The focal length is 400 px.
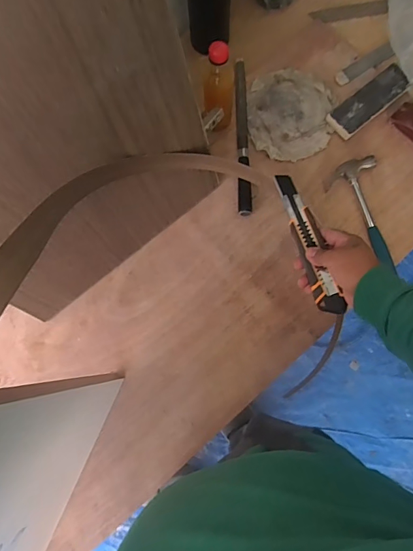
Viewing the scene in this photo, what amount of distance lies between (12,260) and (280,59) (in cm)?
70.7

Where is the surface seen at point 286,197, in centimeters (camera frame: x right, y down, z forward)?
(12.4, -12.0, 62.0)

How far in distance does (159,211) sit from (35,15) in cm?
34.5

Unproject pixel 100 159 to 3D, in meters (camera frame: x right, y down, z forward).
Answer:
(-0.139, -0.151, 0.524)

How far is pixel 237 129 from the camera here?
765mm

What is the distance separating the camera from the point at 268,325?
2.271 feet

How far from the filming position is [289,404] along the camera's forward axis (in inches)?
48.79

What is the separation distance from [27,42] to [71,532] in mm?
676

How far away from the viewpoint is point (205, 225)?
2.386 ft

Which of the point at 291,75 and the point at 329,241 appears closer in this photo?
the point at 329,241

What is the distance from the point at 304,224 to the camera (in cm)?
60.1

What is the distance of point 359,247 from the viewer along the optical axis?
21.03 inches

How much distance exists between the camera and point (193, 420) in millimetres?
662

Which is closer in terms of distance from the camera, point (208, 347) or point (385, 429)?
point (208, 347)

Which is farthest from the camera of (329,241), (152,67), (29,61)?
(329,241)

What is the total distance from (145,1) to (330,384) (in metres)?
1.126

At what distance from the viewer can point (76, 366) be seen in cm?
68.3

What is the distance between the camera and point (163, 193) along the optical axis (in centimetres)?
65.2

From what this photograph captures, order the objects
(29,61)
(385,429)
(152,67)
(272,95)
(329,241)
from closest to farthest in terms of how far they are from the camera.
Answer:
(29,61), (152,67), (329,241), (272,95), (385,429)

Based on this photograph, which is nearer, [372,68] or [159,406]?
[159,406]

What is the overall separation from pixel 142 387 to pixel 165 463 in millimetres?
127

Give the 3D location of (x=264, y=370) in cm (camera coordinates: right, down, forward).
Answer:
(9.8, 15.9, 67.3)

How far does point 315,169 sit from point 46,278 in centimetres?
50.6
